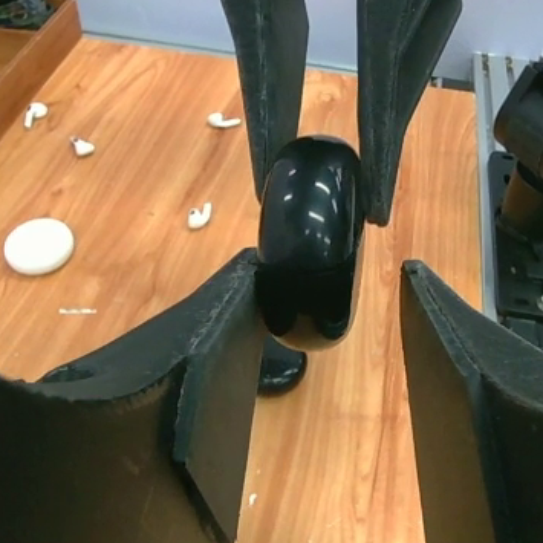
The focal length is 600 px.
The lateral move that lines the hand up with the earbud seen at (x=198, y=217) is 0.12 m left.
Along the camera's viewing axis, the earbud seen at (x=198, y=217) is 0.50 m out.
